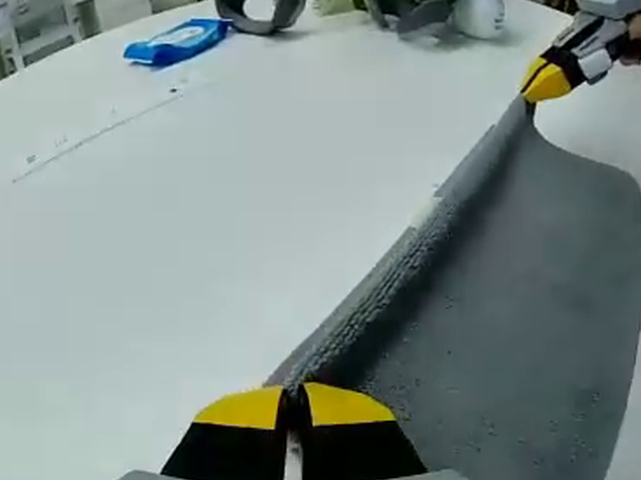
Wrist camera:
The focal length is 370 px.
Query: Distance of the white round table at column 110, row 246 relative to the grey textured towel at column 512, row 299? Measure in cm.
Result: 27.7
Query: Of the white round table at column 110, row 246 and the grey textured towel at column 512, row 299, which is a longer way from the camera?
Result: white round table
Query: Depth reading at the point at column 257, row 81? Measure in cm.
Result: 43.0
